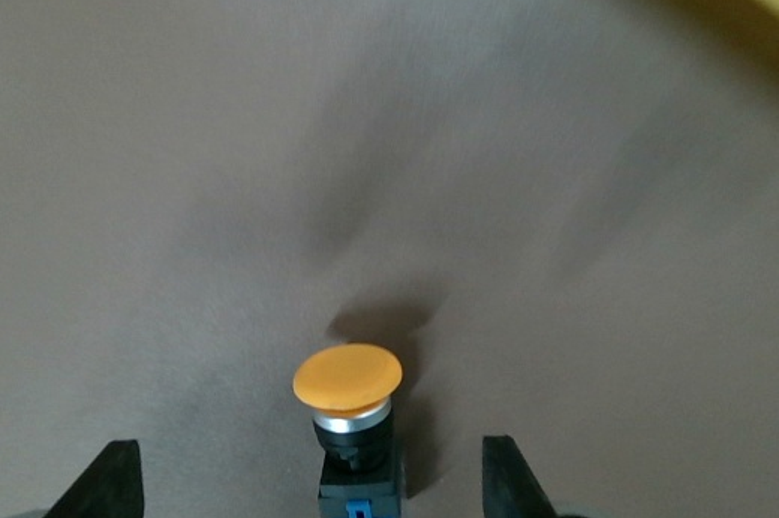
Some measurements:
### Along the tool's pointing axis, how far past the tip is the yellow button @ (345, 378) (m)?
Approximately 0.033 metres.

